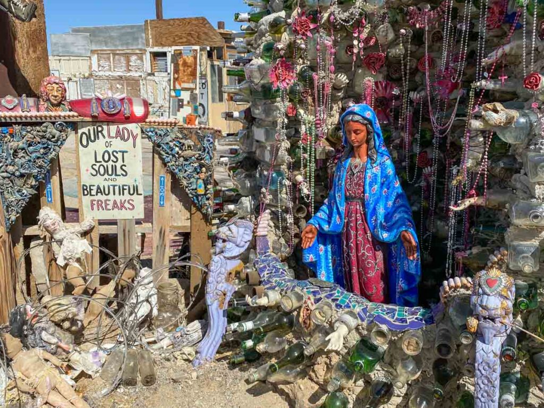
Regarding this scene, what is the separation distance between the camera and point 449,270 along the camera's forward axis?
4609mm

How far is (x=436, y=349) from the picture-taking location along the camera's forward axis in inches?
142

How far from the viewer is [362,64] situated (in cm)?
504

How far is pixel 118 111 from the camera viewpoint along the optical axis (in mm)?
5664

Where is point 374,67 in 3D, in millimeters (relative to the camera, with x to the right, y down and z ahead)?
(1009, -1343, 4926)

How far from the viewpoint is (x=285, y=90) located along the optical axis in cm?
496

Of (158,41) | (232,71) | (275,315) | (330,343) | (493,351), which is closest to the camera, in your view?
(493,351)

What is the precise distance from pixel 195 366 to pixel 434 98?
3.55 metres

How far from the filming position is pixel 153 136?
5.81 m

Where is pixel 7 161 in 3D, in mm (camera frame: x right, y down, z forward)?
(-2881, -460, 5469)

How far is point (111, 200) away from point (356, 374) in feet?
11.5

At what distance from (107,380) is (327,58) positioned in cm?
378

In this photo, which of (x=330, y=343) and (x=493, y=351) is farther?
(x=330, y=343)

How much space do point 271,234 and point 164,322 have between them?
1758 millimetres

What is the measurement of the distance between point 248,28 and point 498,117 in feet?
11.6

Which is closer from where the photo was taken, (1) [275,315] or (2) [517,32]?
(2) [517,32]

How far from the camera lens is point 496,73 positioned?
13.7 feet

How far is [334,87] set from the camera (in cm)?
508

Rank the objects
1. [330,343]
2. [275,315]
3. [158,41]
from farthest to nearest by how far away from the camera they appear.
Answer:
[158,41]
[275,315]
[330,343]

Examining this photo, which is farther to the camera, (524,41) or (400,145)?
(400,145)

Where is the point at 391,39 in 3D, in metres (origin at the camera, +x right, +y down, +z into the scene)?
(1.13, -1.56, 4.75)

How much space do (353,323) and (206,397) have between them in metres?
1.62

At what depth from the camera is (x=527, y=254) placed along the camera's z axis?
336 cm
